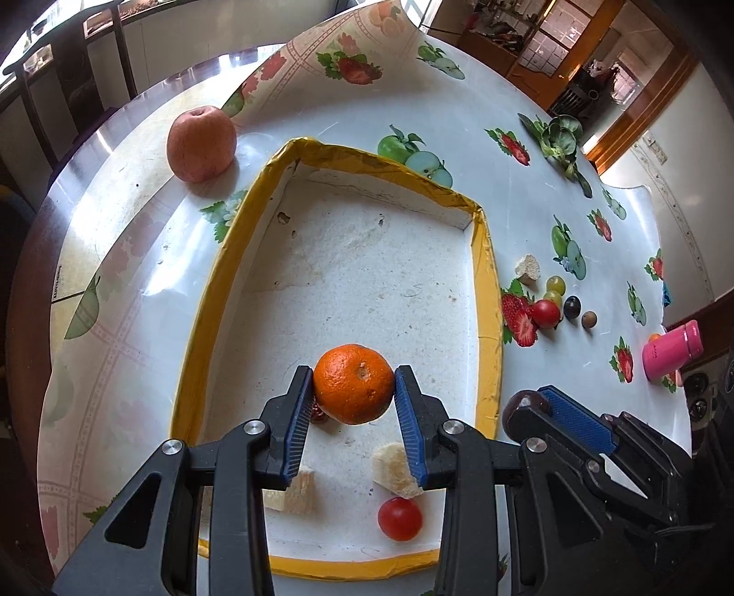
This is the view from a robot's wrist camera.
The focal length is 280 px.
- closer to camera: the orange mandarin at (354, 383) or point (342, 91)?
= orange mandarin at (354, 383)
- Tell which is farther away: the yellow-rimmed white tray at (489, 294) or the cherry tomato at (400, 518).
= yellow-rimmed white tray
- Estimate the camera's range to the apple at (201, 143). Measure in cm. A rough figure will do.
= 18
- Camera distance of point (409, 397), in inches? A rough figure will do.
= 4
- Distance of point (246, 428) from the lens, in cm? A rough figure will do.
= 8
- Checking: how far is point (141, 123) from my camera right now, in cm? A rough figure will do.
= 28
